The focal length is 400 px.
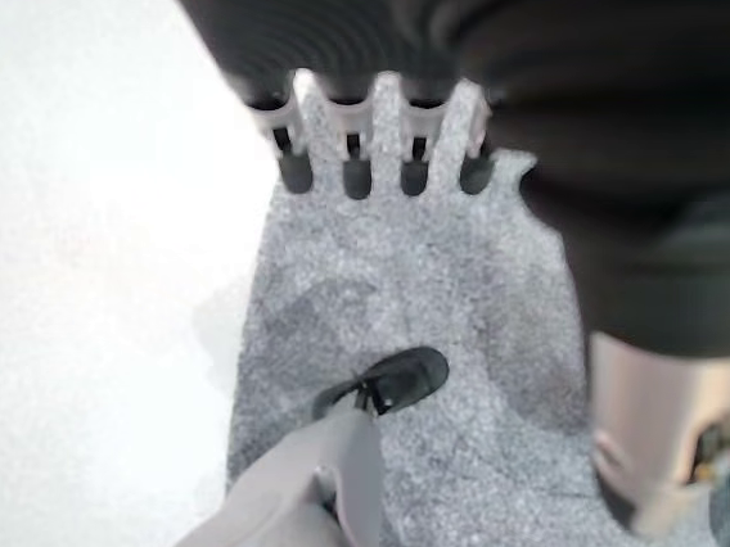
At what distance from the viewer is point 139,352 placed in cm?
57.2

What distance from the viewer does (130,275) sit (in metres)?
0.58

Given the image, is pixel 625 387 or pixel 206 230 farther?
pixel 206 230

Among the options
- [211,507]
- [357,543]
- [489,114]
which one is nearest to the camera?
[489,114]

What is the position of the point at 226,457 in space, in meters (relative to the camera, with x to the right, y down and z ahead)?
(-0.188, 0.252, 0.551)

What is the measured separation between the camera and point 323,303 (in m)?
0.57

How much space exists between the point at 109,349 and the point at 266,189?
0.31m

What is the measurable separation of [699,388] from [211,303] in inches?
22.15

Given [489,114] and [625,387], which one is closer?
[489,114]

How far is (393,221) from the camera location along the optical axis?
58.4 cm

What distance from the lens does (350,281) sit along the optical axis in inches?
22.65

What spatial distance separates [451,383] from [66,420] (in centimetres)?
53.1

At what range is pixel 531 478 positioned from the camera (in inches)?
20.96

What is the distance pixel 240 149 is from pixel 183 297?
0.752 feet

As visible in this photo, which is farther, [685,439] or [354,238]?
[354,238]

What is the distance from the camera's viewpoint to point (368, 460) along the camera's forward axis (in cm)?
28.5

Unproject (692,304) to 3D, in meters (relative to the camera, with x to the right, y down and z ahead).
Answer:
(0.066, 0.006, 0.077)

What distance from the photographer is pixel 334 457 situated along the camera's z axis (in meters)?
0.24

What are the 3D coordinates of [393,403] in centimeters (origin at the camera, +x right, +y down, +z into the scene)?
(3.8, 16.7, 50.5)

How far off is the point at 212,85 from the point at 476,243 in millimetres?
454

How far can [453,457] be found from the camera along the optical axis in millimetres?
539

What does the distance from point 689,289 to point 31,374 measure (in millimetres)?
730

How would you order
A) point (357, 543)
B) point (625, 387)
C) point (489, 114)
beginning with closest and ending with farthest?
point (489, 114)
point (625, 387)
point (357, 543)
